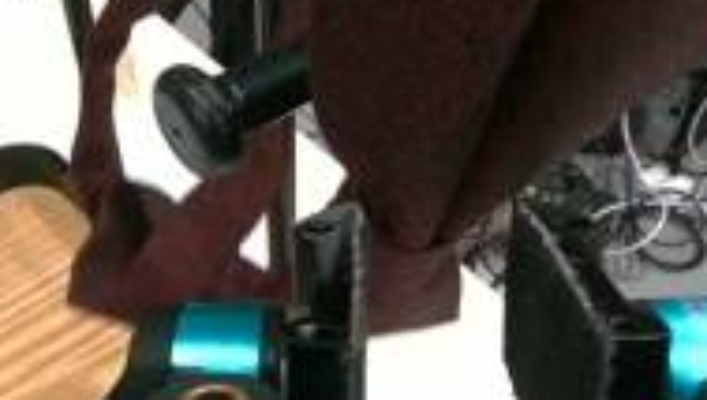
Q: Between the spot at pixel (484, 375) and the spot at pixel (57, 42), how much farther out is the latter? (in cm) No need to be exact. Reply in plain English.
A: The gap is 15 cm.
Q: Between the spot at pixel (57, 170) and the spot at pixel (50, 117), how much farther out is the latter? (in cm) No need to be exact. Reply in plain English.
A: The gap is 5 cm.
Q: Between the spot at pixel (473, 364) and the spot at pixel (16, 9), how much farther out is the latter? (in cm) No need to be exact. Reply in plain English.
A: The gap is 17 cm.
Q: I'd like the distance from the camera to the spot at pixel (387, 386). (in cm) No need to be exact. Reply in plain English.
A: Around 29 cm.
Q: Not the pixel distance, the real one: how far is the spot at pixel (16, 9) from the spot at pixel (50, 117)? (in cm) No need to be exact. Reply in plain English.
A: I'd say 12 cm.
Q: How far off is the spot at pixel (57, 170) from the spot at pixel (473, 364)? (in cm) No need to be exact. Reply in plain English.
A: Just about 18 cm.
